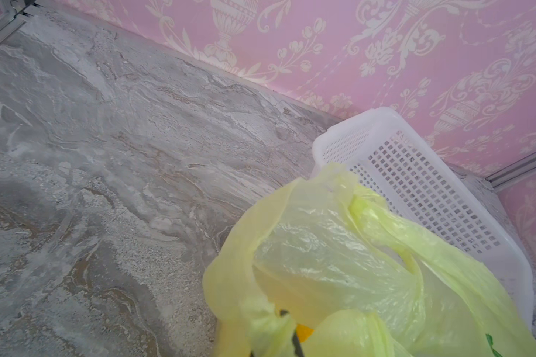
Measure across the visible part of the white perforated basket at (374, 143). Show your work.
Real span ≈ 39.1 cm
Edges: (331, 127), (530, 267)
Span in the image = √((530 - 331)² + (267 - 127)²) = 243 px
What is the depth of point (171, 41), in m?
0.475
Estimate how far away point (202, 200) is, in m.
0.340
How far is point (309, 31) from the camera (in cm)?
45.6
